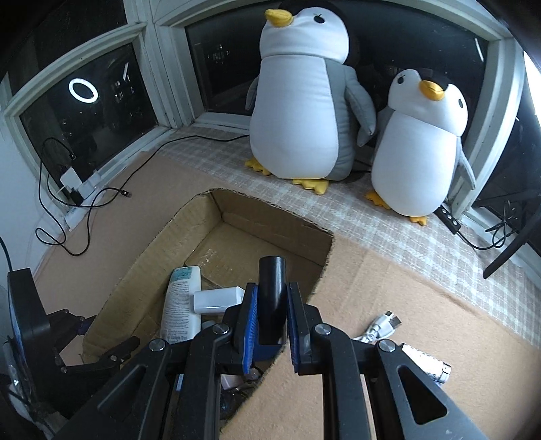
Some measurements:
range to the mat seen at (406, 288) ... 20.6 centimetres
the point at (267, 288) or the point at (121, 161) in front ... The point at (267, 288)
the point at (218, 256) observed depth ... 24.9 centimetres
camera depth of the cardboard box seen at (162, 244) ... 21.3 centimetres
